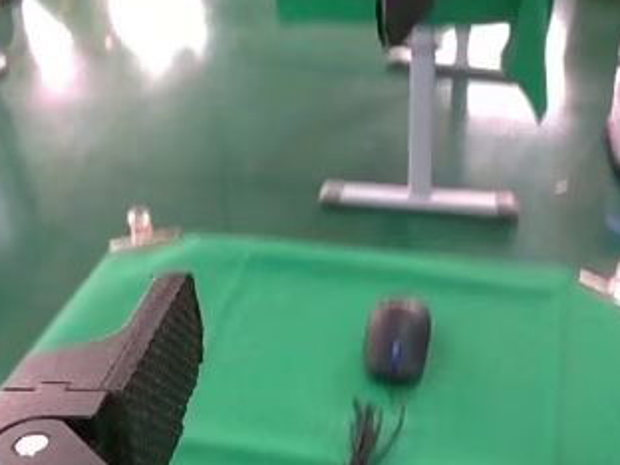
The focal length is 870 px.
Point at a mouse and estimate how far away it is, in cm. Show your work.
Pixel: (398, 336)
Edge pixels: (391, 384), (404, 297)
Span in the image = √((404 − 391)² + (384 − 297)²) = 88 px
Actual span ≈ 8.4 cm
Depth = focal length × actual span / span in the image = 870 × 8.4 / 88 = 83.0 cm
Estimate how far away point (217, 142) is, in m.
2.609
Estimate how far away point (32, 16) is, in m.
3.399
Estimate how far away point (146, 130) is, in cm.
265.9
